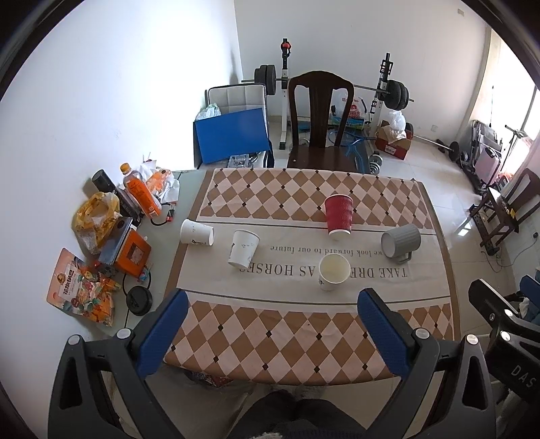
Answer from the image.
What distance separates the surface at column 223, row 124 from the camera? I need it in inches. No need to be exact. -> About 45 in
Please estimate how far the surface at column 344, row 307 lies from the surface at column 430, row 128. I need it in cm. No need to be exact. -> About 292 cm
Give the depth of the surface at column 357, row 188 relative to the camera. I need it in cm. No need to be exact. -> About 70 cm
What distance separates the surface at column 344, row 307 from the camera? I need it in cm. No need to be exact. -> About 48 cm
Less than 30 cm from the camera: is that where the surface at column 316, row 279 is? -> No
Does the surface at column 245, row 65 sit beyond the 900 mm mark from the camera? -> Yes
